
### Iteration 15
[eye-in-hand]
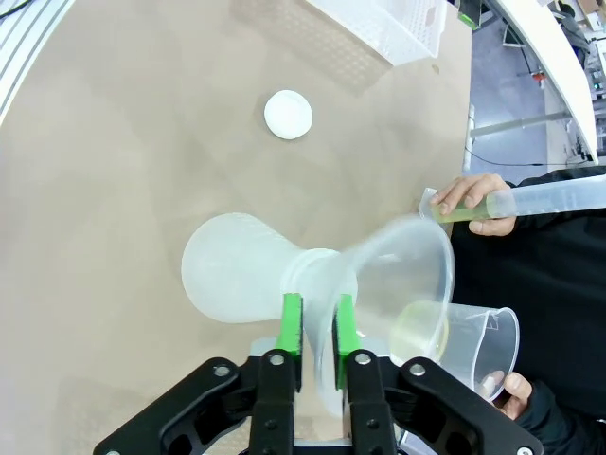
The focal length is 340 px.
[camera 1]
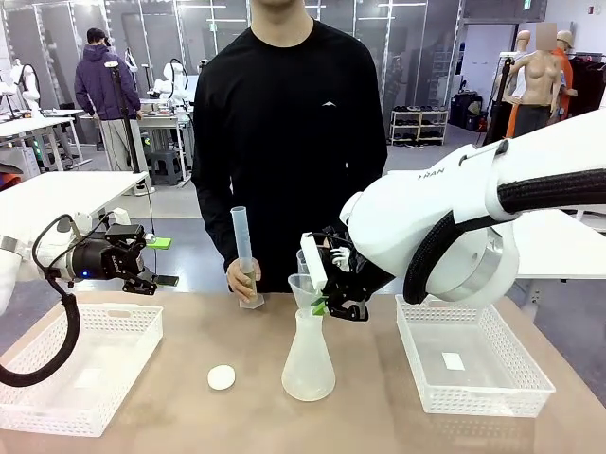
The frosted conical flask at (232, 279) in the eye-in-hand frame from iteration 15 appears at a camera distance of 33.0 cm.

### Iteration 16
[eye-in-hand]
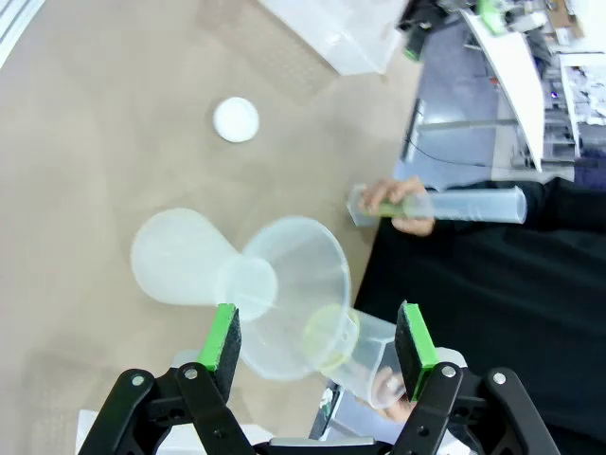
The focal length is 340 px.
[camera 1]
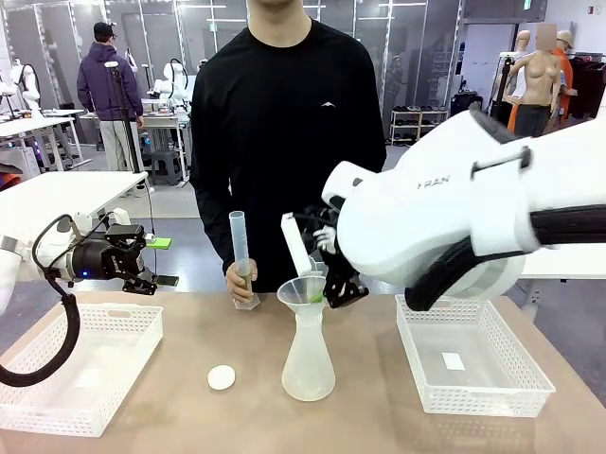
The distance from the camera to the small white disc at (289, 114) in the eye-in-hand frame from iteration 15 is 36.0 cm.
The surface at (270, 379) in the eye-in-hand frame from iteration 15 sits 9.2 cm from the camera.
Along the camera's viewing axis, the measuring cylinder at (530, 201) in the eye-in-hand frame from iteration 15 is 31.7 cm out.
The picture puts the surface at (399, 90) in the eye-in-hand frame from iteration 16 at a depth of 59.7 cm.
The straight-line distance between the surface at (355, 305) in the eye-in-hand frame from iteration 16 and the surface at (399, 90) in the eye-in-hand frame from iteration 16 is 40.9 cm.
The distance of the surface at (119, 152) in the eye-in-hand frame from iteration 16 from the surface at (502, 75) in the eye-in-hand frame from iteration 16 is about 128.2 cm.
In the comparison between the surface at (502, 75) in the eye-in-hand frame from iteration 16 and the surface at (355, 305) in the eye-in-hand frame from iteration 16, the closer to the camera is the surface at (355, 305) in the eye-in-hand frame from iteration 16.
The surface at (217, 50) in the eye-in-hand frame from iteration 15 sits 32.5 cm from the camera.
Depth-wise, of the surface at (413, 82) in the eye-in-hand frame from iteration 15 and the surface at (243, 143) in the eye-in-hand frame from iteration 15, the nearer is the surface at (243, 143) in the eye-in-hand frame from iteration 15.
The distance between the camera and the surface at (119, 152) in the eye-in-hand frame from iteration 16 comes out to 31.3 cm.
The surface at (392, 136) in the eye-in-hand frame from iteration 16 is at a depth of 59.3 cm.
